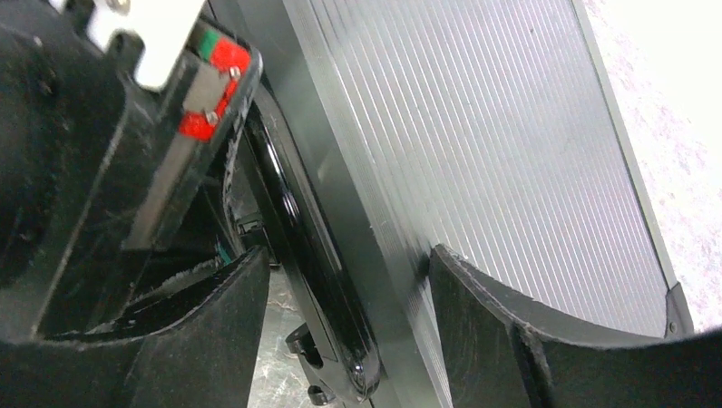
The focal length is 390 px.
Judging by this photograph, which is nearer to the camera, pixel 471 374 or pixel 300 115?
pixel 471 374

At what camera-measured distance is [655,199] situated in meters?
0.438

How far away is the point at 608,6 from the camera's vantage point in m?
0.437

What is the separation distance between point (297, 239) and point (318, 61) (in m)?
0.063

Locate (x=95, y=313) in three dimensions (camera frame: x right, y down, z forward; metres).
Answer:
(-0.057, 0.024, 0.082)

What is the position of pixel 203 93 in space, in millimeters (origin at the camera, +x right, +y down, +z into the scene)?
(-29, -20, 72)

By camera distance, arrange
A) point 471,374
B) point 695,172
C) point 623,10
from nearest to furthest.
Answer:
point 471,374, point 623,10, point 695,172

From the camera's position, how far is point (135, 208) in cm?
7.5

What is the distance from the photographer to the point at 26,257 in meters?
0.072

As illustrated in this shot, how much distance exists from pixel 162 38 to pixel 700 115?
2.147ft

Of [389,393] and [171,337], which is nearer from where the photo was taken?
[171,337]

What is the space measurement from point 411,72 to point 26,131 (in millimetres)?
127

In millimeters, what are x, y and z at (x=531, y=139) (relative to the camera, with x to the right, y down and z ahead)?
(82, -31, 191)

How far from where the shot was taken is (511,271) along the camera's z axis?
174mm

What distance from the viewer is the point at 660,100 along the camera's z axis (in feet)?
1.545

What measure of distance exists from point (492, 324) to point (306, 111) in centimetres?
9.2

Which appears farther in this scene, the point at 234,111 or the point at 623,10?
the point at 623,10

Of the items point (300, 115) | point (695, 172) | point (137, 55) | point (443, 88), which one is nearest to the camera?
point (137, 55)

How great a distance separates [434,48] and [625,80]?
1.251 feet

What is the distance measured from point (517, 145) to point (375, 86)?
3.11 inches

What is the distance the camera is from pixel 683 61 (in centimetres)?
47.4

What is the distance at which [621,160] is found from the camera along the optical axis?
0.226 meters

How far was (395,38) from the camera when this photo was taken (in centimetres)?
15.6
